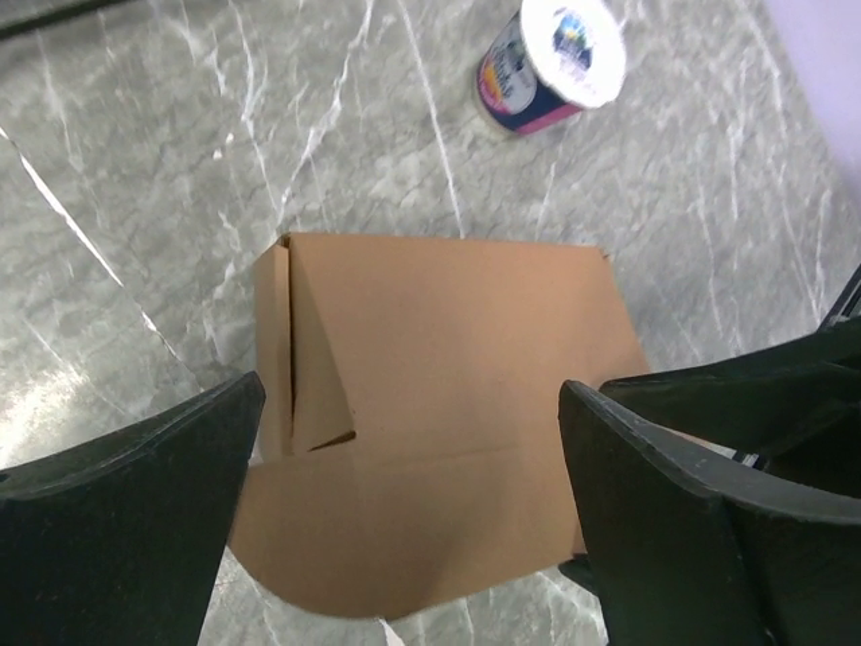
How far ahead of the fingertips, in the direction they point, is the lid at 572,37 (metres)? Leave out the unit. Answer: 0.216
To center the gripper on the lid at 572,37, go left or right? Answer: right
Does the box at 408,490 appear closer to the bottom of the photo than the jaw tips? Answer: Yes
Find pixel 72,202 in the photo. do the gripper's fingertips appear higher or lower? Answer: Lower
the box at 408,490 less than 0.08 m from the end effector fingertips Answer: Yes
